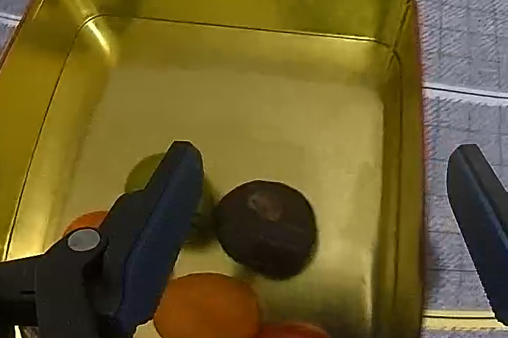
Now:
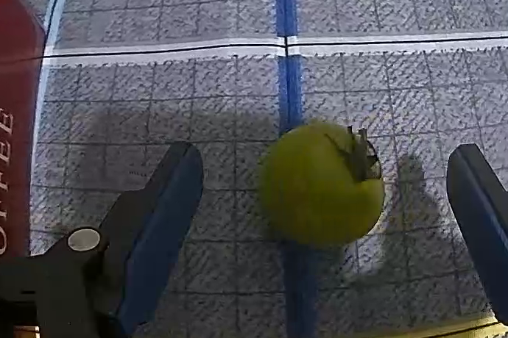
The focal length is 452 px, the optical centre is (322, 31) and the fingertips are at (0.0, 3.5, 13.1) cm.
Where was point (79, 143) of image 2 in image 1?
[444, 160]
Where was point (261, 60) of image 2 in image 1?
out of view
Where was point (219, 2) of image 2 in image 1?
out of view
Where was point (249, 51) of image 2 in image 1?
out of view
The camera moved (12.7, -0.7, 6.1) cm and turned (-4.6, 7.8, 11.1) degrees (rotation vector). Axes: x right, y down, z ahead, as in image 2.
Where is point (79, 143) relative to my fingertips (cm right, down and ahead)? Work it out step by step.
Same point in image 1: (444, 160)
Lens distortion: too large to triangulate
Depth ≈ 14.4 cm
Right of the camera ≈ -8.9 cm
Down from the camera ≈ 4.1 cm
Offset = (right, down, depth) − fingertips = (-8.9, 4.1, 14.4) − (0.0, 3.5, 13.1) = (-8.9, 0.6, 1.3) cm
If I closed now, would that point be between the fingertips? no
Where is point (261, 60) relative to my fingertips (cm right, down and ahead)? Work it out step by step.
Same point in image 1: out of view, so can't triangulate
Depth ≈ 16.5 cm
Right of the camera = (x − centre x) × depth ÷ focal length = (261 − 322) × 16.5 ÷ 452 = -2.2 cm
Down from the camera = (y − centre y) × depth ÷ focal length = (60 − 31) × 16.5 ÷ 452 = 1.1 cm
Offset = (right, down, depth) − fingertips = (-2.2, 1.1, 16.5) − (0.0, 3.5, 13.1) = (-2.2, -2.4, 3.4) cm
If I closed now, would that point be between the fingertips? no
